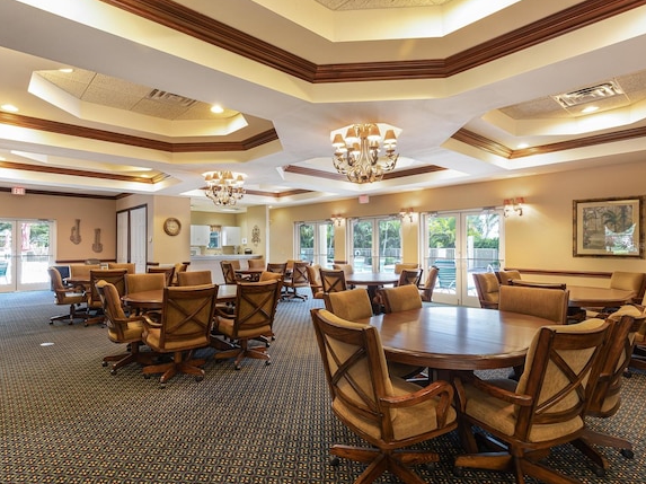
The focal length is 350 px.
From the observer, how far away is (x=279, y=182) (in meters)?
7.46

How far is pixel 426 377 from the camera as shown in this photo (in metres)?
2.97

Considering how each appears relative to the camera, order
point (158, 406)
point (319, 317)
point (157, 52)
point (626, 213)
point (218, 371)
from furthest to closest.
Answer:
point (626, 213) → point (218, 371) → point (158, 406) → point (157, 52) → point (319, 317)

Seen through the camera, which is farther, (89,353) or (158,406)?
(89,353)

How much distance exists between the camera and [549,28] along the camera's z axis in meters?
2.56

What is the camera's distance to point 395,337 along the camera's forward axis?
2.24m

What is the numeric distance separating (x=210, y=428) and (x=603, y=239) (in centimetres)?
666

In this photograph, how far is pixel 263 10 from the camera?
2.38m

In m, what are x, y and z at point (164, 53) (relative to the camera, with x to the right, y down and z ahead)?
(-1.11, -1.31, 2.43)

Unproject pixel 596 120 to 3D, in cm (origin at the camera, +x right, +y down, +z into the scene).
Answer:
(375, -167, 495)

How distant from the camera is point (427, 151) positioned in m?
5.08

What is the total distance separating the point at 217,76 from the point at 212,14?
0.43 metres

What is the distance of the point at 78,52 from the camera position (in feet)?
7.91

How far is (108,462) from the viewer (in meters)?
2.12

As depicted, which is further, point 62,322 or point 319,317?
point 62,322

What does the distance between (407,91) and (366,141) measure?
31.1 inches

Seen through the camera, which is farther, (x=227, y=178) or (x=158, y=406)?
(x=227, y=178)

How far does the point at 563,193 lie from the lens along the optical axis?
21.2 ft

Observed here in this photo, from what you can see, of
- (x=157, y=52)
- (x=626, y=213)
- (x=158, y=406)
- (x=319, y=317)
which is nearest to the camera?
(x=319, y=317)

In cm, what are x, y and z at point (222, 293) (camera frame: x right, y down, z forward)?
(-123, 63, 426)

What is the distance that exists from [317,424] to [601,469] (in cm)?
173

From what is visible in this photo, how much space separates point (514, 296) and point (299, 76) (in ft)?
9.11

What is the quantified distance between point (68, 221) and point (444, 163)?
34.7 ft
